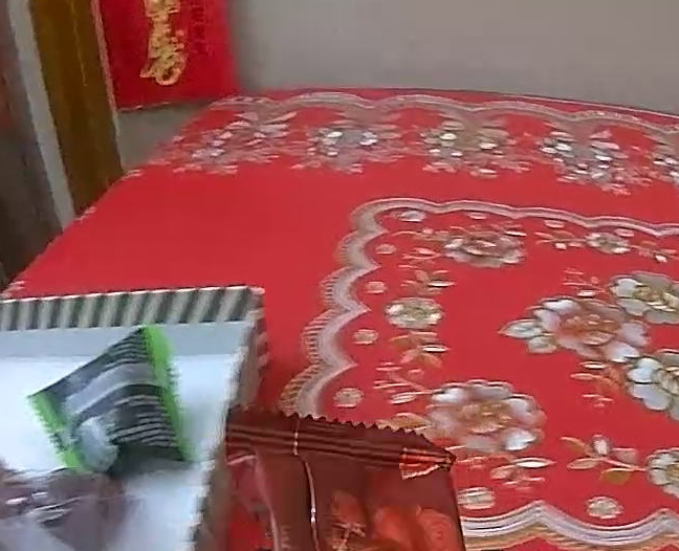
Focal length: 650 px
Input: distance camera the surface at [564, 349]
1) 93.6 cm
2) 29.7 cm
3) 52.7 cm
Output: 2) 29.7 cm
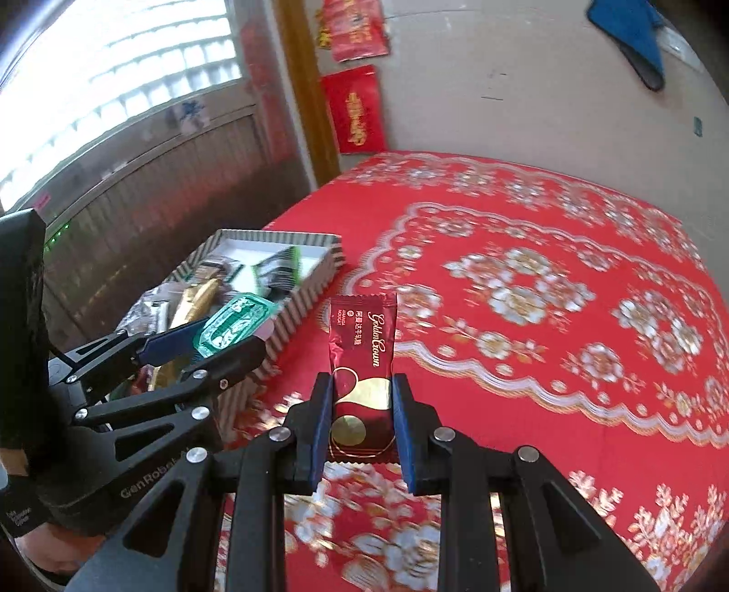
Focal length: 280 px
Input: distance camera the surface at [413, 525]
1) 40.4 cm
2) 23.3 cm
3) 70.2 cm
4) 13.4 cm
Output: 4) 13.4 cm
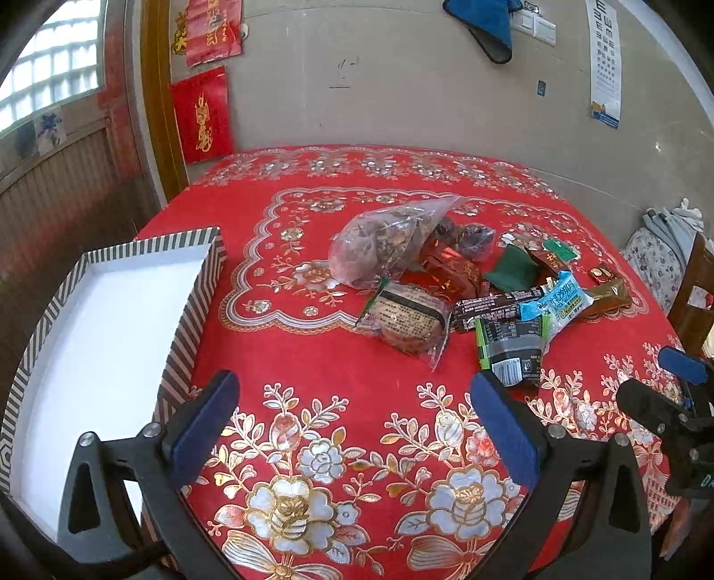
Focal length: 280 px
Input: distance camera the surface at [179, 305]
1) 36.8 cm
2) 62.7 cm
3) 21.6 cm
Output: 3) 21.6 cm
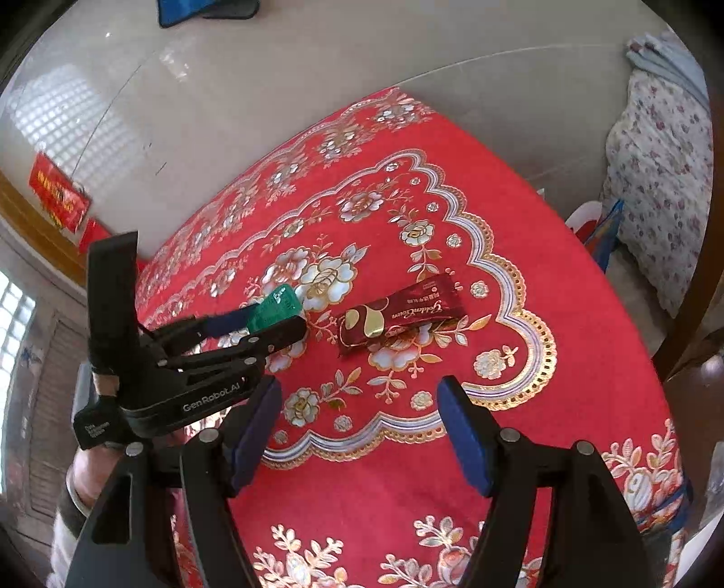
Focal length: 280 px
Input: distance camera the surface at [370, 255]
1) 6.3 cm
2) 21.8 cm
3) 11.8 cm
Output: 2) 21.8 cm
